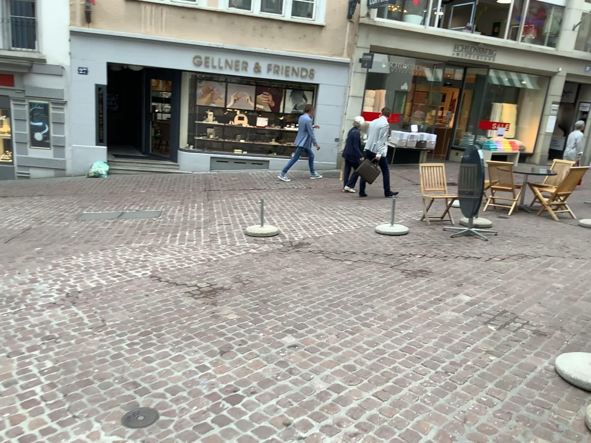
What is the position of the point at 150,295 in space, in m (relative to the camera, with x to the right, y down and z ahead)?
(-1.24, 0.65, 4.34)

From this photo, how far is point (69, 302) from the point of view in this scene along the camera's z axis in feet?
13.6

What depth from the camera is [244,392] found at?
9.06ft

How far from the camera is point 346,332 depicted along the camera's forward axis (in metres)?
3.57

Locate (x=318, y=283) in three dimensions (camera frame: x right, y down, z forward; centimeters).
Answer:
(26, 59, 465)

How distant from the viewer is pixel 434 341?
136 inches

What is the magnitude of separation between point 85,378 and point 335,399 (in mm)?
1469

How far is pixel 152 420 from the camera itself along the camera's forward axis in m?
2.50

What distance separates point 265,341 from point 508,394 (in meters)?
1.55

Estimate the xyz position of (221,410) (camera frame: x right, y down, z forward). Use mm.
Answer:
(-364, 995, 2578)

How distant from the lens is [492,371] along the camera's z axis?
3033 millimetres

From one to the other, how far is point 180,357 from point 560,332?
277 centimetres

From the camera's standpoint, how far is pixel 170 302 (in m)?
4.17

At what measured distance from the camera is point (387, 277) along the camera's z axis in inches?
192

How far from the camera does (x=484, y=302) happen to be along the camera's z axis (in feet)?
13.9

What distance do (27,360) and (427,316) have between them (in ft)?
9.41

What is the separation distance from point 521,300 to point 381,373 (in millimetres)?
2006
